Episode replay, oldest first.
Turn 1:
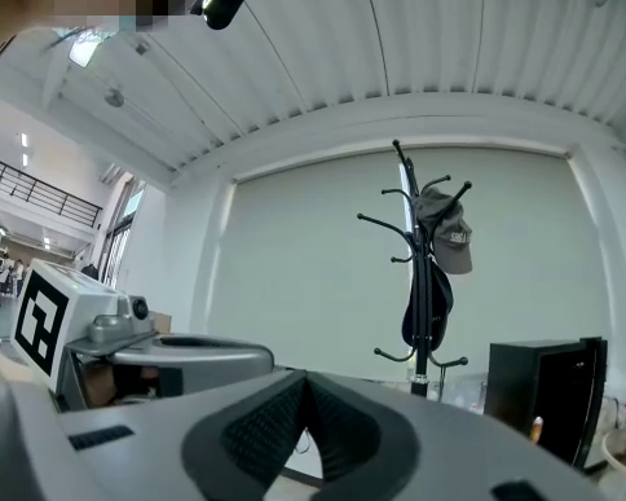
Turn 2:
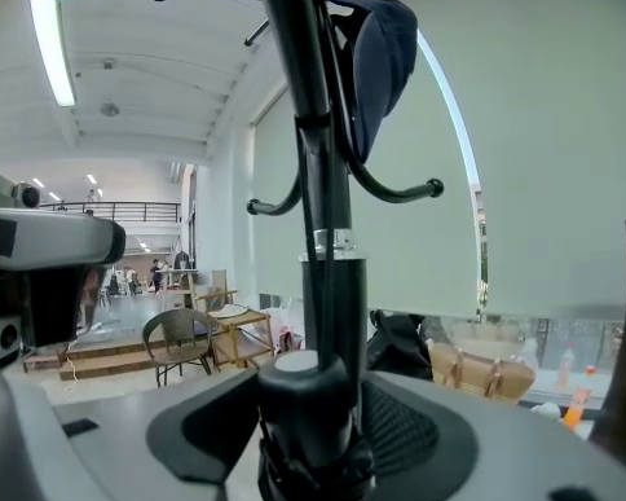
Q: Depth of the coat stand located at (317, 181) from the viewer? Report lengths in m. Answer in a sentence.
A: The depth is 0.14 meters.
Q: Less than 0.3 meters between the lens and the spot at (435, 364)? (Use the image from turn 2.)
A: No.
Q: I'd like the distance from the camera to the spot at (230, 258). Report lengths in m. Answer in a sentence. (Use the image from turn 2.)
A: It's about 1.81 meters away.
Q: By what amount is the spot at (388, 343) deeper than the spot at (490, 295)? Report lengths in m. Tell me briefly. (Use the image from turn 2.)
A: Around 0.15 meters, I think.
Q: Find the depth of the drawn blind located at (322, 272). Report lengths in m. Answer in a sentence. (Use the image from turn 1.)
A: It's roughly 1.44 meters from the lens.
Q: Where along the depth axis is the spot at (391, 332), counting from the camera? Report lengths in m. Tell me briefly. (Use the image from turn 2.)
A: Somewhere near 0.71 meters.
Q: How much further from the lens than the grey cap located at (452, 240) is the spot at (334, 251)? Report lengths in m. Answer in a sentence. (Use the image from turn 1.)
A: I'd say 0.96 meters.
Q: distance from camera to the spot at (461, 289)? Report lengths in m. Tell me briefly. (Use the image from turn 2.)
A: 0.62 meters or so.
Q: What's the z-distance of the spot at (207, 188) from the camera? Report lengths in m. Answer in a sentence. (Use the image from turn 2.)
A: I'd estimate 2.63 meters.
